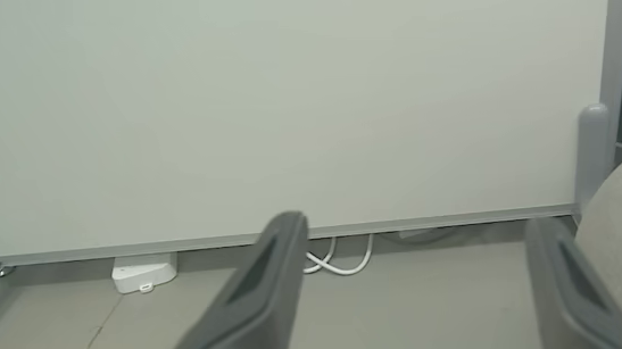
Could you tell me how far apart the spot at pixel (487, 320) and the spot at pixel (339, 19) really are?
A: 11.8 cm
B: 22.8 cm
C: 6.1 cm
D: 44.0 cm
D
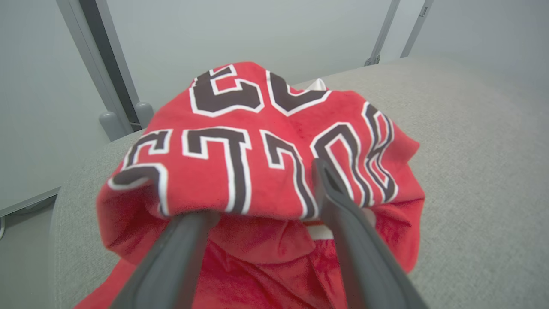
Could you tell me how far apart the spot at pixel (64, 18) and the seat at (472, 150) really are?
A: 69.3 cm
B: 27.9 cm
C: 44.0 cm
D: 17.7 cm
A
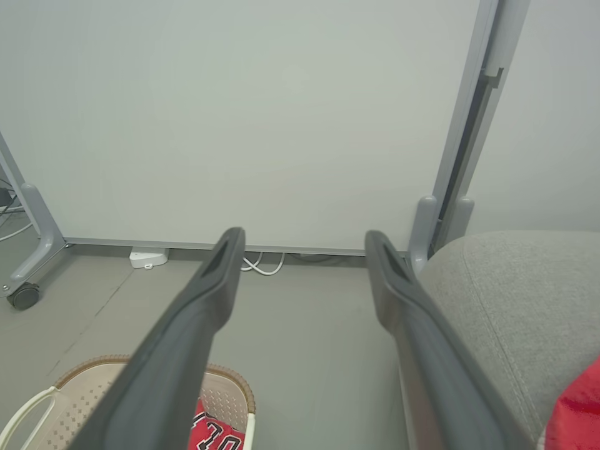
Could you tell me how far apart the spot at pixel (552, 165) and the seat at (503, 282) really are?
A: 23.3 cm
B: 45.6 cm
B
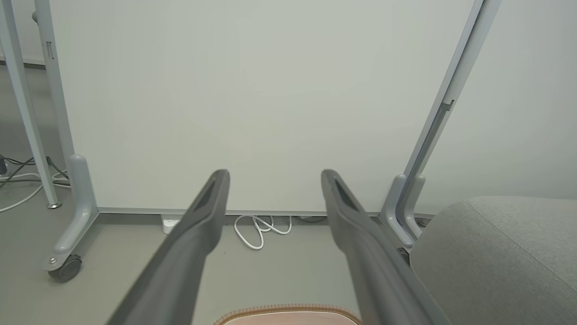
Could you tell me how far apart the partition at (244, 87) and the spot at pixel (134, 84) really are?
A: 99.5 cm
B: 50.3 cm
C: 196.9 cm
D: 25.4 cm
D
